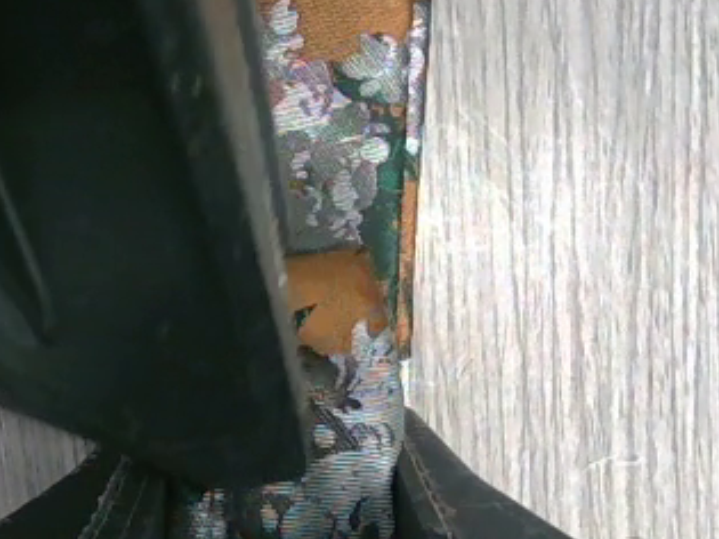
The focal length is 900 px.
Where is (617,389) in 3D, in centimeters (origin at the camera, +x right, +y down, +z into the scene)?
(4.6, 2.1, 16.2)

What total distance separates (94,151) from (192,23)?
0.013 meters

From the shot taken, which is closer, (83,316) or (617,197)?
(83,316)

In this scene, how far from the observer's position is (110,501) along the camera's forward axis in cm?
9.5

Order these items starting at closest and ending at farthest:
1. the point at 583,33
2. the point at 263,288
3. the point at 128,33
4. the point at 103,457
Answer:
1. the point at 128,33
2. the point at 263,288
3. the point at 103,457
4. the point at 583,33

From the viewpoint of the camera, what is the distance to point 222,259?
0.070 m

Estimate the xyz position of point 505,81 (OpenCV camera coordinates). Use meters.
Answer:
(0.024, -0.032, 0.155)

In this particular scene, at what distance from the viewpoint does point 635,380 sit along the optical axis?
162 mm

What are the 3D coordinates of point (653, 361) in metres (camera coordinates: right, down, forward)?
(0.052, 0.017, 0.162)

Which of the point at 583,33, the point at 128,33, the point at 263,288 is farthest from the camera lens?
the point at 583,33

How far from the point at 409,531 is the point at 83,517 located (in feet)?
0.121

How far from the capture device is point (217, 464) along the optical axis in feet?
0.325

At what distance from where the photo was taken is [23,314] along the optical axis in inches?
3.02

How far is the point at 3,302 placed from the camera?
7.5 cm

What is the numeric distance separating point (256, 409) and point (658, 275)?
0.314ft

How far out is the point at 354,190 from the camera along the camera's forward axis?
0.401 feet

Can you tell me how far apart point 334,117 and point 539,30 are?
5.2 centimetres

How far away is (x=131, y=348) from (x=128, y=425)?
1.5cm

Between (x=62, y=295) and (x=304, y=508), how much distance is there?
51 millimetres

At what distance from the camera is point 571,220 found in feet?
0.519

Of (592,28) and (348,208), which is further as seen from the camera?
(592,28)

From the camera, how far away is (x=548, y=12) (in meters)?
0.155

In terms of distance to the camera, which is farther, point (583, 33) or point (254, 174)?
point (583, 33)
